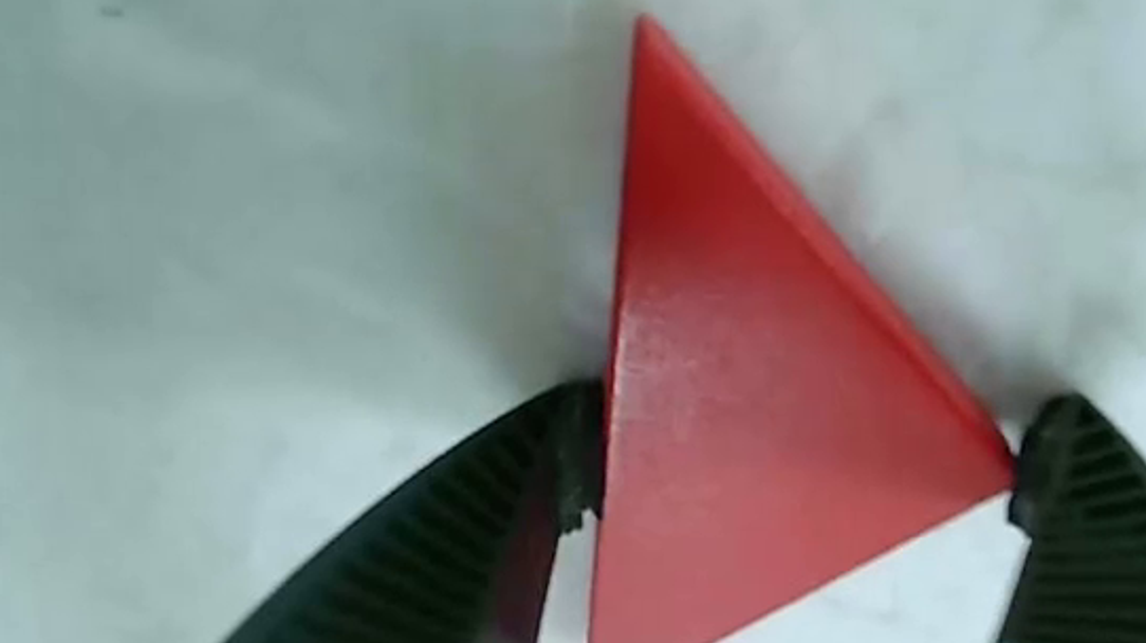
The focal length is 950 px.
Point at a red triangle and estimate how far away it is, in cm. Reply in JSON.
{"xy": [793, 434], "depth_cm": 11.9}
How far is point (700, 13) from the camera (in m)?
0.098
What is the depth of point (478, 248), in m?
0.115
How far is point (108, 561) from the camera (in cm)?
14.8
